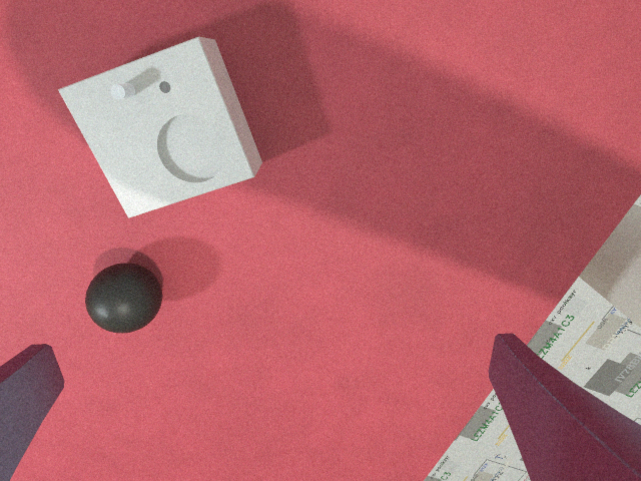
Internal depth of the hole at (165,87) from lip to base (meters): 0.003
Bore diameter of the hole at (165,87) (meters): 0.005
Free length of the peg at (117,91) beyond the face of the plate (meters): 0.011
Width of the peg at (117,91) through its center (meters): 0.006
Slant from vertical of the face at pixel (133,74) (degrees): 90
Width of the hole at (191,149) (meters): 0.033
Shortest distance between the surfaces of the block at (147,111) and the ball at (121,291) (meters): 0.037
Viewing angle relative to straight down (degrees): 24
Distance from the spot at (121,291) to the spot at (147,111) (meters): 0.099
